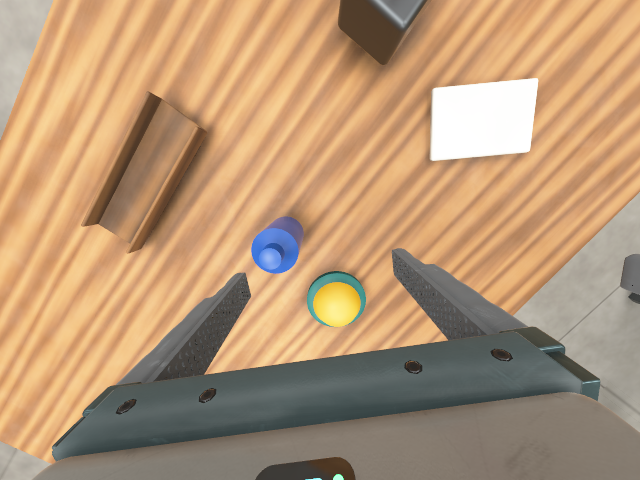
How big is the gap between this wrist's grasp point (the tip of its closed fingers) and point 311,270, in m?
0.28

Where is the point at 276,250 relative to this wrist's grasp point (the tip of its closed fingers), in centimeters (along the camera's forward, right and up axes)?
(10.0, -5.7, 1.6)

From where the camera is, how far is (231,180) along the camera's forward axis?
1.443 feet

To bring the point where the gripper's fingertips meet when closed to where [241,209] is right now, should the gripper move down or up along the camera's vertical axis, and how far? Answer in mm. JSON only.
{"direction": "up", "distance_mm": 89}

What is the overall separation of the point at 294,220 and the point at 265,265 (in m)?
0.15

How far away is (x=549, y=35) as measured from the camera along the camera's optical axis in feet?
1.27

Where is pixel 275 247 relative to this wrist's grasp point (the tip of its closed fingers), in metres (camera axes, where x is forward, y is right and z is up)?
(0.107, -0.060, 0.020)

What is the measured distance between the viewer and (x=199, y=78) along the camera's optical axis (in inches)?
15.72

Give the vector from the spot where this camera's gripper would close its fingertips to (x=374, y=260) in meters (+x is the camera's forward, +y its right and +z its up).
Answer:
(0.273, 0.113, -0.013)

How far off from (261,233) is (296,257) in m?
0.06

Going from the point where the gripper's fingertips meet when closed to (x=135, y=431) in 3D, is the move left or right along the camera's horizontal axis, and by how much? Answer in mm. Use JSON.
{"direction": "left", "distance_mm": 47}

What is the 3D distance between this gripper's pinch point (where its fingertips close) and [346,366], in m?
0.14

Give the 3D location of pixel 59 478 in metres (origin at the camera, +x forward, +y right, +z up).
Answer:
(0.050, -0.056, -0.051)

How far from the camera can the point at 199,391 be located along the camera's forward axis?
0.07 meters

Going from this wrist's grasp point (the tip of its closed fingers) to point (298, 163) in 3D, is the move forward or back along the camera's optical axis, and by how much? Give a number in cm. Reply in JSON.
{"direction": "forward", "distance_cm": 22.7}

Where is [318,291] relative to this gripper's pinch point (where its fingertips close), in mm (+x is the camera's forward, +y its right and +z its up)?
(259, -3, -74)

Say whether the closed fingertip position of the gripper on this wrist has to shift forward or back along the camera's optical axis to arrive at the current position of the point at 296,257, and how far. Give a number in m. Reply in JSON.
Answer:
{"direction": "forward", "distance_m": 0.139}

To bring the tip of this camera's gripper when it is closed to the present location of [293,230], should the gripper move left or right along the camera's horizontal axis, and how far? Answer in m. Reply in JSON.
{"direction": "left", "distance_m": 0.042}

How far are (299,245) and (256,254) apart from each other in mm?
66

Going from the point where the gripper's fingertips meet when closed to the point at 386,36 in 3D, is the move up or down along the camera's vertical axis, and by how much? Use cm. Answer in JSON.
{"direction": "up", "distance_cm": 30.2}
